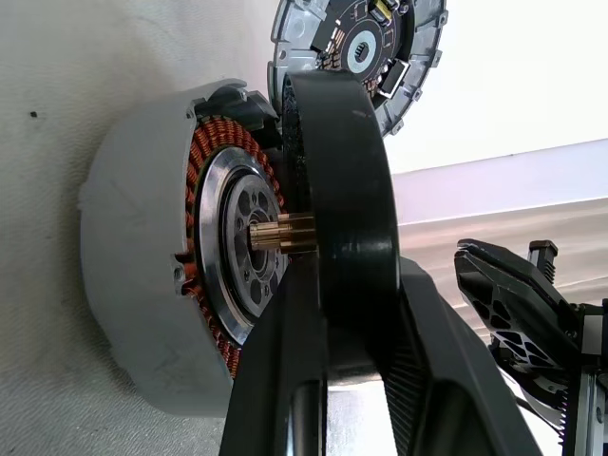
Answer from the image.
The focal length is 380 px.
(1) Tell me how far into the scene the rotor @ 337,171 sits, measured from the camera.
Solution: The camera is 7.0 centimetres from the rotor @ 337,171.
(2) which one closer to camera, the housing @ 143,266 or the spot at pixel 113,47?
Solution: The housing @ 143,266 is the nearer one.
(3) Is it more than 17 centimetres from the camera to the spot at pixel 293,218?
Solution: No
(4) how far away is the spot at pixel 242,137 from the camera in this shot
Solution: Around 14.1 centimetres.
